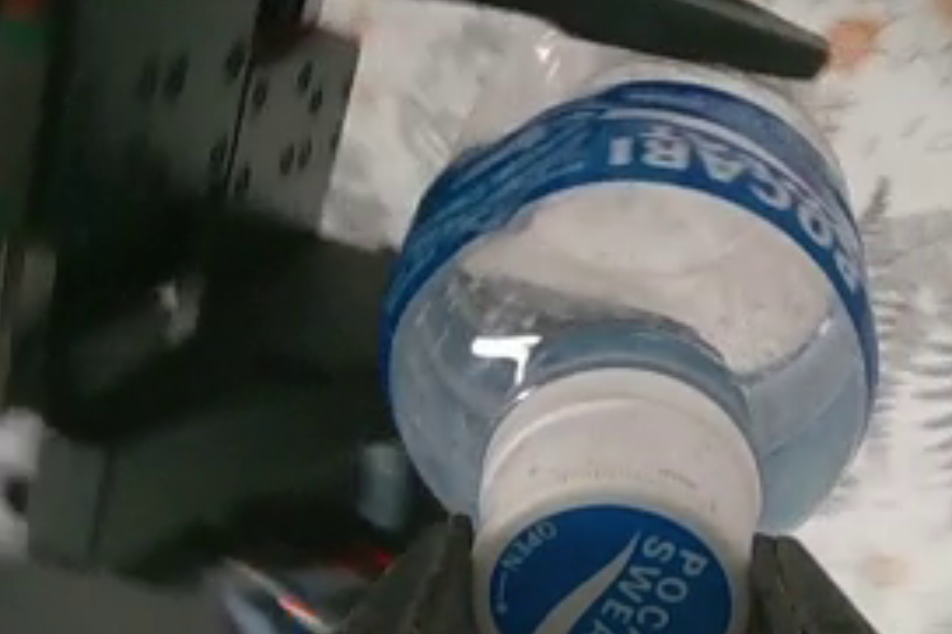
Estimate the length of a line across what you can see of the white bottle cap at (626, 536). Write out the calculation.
True span ≈ 2.7 cm
Endpoints: (479, 519), (750, 552)
Span in pixels = √((750 − 479)² + (552 − 519)²) = 273 px
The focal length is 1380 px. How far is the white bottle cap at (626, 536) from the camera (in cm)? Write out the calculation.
Distance = focal length × true span / span in pixels = 1380 × 2.7 / 273 = 13.6 cm
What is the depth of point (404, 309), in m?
0.177
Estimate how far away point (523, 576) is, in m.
0.138
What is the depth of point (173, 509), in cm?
19.3
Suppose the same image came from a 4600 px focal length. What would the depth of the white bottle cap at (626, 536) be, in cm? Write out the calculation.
Distance = focal length × true span / span in pixels = 4600 × 2.7 / 273 = 45.5 cm
